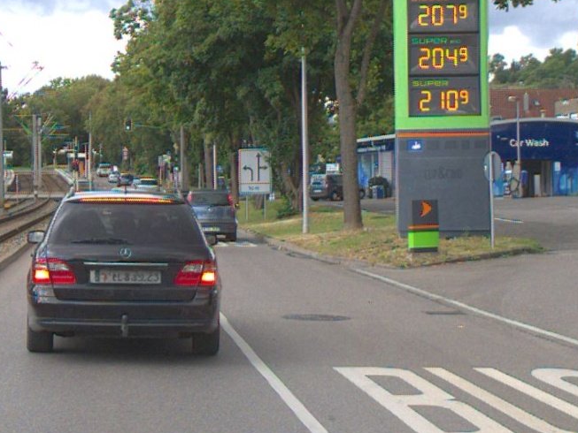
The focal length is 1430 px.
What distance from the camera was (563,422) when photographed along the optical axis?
975cm

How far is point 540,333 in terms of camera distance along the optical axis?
15.8m

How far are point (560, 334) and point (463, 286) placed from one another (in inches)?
280

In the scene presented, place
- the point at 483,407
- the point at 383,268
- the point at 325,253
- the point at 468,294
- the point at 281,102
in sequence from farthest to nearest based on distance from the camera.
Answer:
the point at 281,102 → the point at 325,253 → the point at 383,268 → the point at 468,294 → the point at 483,407

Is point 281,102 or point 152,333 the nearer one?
point 152,333

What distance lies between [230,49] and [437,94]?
19.4 meters

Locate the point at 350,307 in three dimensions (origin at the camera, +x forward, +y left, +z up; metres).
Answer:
(18.98, -0.79, -1.14)

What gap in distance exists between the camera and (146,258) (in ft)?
39.6

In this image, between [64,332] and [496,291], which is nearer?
[64,332]

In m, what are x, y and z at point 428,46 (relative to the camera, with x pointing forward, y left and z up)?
(31.78, -3.03, 3.56)

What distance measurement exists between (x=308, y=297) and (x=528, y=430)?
446 inches

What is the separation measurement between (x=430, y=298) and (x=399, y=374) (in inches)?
333

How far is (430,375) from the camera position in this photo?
12.0 metres

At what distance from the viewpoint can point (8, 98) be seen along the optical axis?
71356 mm

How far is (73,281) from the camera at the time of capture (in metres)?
12.0

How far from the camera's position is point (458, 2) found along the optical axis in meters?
31.8

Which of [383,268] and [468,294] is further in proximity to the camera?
[383,268]

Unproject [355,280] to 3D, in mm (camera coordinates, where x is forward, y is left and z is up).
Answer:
(24320, -1105, -1028)

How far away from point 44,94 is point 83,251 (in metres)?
60.7

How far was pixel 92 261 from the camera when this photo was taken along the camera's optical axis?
39.4 feet

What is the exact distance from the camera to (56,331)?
1223 centimetres

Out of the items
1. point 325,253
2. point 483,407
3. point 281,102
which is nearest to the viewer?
point 483,407

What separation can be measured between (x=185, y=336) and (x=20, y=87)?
6092 centimetres
